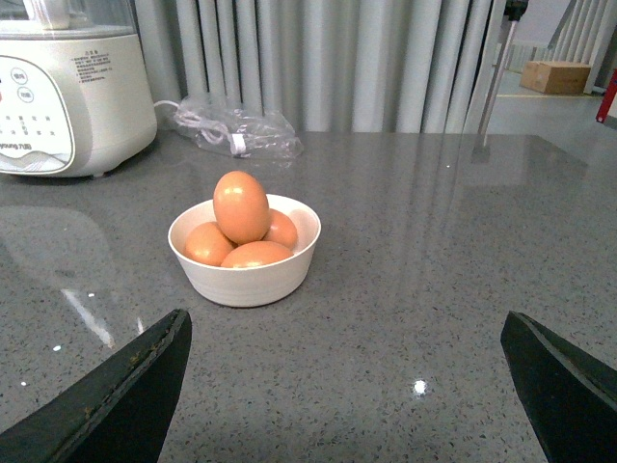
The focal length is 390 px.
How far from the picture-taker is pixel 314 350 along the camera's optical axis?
0.846ft

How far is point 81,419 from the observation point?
0.06 meters

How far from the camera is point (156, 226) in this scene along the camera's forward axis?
402 millimetres

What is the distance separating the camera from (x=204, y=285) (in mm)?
281

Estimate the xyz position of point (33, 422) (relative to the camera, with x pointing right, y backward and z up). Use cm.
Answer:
(-4.4, -6.1, -3.0)

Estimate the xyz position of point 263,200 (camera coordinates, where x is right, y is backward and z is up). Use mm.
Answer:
(-36, -302, 28)

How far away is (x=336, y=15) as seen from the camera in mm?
639

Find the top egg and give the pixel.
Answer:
(241, 204)

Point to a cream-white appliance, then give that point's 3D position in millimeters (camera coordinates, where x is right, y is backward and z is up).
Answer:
[64, 88], at (-273, -423, 165)

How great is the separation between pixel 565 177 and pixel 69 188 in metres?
0.66

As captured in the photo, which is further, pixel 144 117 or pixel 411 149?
pixel 411 149

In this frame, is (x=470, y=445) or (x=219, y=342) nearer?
(x=470, y=445)

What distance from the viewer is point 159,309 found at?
0.960 feet

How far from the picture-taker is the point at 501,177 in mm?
532

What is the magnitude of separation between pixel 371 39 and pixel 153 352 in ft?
2.24

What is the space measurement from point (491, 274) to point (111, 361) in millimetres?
327

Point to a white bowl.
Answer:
(245,273)

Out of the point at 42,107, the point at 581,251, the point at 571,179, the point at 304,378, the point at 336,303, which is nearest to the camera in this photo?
the point at 304,378

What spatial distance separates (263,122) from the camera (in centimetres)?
59.0

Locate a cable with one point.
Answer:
(237, 147)

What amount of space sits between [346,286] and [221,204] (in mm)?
121
